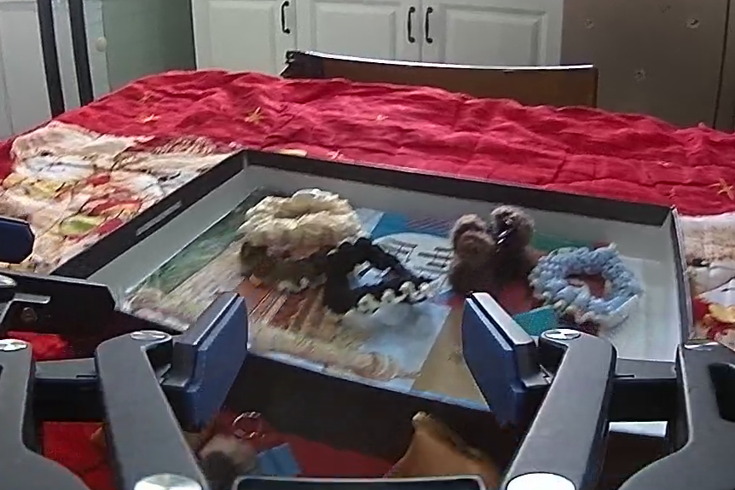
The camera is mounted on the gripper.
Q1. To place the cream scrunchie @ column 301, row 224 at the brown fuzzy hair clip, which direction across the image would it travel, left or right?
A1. right

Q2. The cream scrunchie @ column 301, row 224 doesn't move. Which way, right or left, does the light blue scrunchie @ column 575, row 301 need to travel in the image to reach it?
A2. left

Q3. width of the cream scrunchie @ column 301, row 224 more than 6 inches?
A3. no

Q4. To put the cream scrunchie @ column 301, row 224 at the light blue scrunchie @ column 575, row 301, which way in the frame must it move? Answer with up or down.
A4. down

